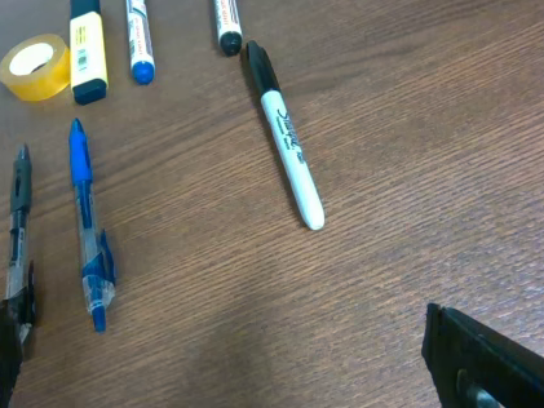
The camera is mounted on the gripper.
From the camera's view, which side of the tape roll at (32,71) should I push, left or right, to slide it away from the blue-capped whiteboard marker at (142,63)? right
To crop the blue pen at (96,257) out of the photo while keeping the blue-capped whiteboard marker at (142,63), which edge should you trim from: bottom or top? bottom
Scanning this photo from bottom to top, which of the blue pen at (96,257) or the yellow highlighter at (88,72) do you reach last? the yellow highlighter
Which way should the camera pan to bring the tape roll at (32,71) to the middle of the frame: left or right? left
